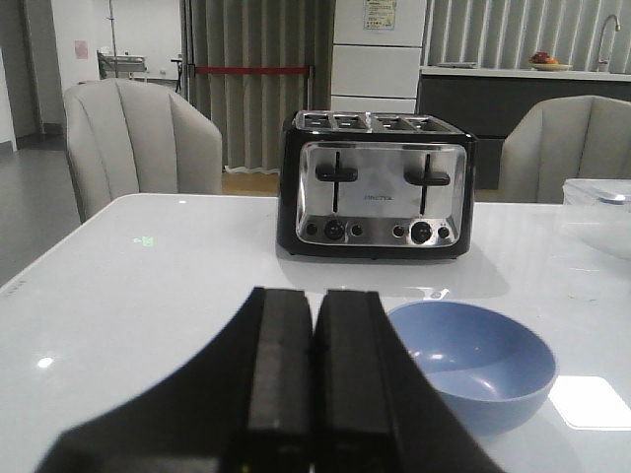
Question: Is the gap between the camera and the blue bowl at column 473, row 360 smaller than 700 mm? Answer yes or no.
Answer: Yes.

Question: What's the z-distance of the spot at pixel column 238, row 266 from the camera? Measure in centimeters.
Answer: 63 cm.

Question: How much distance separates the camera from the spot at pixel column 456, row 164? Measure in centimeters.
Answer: 61 cm.

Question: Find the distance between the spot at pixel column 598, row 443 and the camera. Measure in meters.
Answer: 0.36 m.

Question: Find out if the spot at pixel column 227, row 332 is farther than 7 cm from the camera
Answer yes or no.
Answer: Yes.

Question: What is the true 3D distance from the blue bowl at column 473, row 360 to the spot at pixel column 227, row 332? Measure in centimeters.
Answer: 38 cm.

